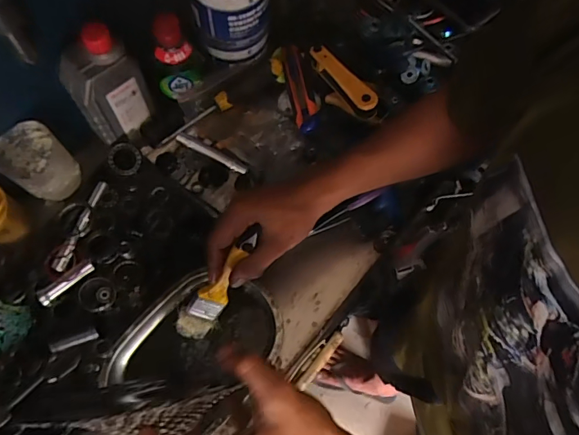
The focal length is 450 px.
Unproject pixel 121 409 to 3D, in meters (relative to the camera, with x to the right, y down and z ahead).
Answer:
(-0.197, 0.226, 0.526)

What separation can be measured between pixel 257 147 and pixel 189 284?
0.712 feet

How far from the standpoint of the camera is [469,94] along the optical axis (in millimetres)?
429

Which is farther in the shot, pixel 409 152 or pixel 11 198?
pixel 11 198

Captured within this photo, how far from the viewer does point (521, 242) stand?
0.889ft

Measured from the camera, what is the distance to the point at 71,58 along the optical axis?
51.1 centimetres

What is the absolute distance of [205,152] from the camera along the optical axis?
2.051ft

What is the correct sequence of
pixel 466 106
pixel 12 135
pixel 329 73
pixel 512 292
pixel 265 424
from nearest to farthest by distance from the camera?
1. pixel 512 292
2. pixel 265 424
3. pixel 466 106
4. pixel 12 135
5. pixel 329 73

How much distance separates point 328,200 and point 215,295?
0.555ft

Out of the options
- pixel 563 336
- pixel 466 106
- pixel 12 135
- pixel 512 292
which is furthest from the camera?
pixel 12 135

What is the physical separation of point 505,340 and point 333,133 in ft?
1.454

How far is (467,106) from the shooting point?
43.5 centimetres

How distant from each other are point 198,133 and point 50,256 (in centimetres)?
25.0

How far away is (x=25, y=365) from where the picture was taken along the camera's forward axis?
52.5 centimetres

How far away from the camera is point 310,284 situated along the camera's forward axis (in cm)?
58.2

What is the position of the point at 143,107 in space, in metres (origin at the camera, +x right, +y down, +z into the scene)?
(-0.189, -0.143, 0.593)

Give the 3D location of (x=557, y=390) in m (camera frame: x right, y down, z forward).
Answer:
(0.158, 0.101, 0.256)

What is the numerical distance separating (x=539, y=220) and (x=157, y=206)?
1.576ft

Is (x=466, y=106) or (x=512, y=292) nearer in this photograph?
(x=512, y=292)

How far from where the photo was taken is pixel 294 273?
0.583 meters

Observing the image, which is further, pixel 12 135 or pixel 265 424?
pixel 12 135

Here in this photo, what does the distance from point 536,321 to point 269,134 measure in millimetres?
447

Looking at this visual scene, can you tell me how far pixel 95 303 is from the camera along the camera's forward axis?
1.829 feet
